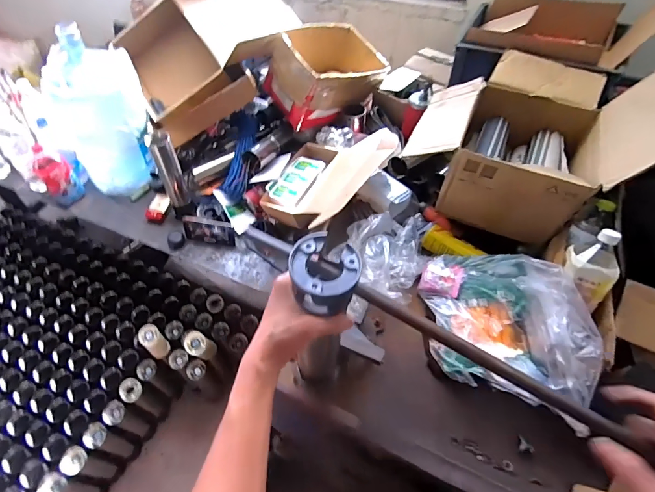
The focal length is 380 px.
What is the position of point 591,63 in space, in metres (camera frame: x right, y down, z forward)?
(0.654, -0.458, 0.996)

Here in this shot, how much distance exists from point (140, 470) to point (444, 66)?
1788 mm

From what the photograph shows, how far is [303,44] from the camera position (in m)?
1.33

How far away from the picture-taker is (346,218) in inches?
46.89

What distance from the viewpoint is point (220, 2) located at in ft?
4.24

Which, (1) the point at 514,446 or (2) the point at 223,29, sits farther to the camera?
(2) the point at 223,29

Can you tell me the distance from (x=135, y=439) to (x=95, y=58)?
1282 mm

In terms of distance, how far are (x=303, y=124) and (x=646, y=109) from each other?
0.84m

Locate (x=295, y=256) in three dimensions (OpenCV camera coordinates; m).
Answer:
(-0.035, 0.010, 0.395)

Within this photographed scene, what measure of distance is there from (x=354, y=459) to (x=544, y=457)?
2.095 feet

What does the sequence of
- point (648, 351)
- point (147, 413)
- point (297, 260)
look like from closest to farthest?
point (297, 260)
point (648, 351)
point (147, 413)

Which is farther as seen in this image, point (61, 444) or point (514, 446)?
point (61, 444)

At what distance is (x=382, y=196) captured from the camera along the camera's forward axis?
1.03 meters

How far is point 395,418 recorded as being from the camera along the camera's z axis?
76.1 cm

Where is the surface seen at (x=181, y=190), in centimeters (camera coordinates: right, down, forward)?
(-46.5, -17.8, 114.7)

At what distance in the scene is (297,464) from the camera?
1213 millimetres

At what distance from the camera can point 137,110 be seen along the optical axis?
1.19 metres

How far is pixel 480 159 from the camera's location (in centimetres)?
82.1

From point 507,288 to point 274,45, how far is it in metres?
0.96

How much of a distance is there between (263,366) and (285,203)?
735mm

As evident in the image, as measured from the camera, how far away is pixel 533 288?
2.461ft

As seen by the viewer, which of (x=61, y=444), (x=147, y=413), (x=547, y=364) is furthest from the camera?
(x=147, y=413)

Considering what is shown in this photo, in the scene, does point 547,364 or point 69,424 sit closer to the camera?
point 547,364
